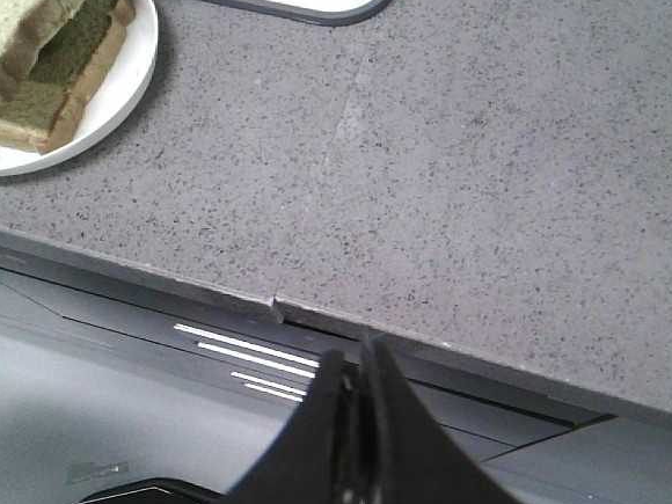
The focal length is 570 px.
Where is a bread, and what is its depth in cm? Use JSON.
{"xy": [42, 116], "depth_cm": 34.4}
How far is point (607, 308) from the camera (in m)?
0.302
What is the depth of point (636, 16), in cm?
38.4
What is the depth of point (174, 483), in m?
1.102
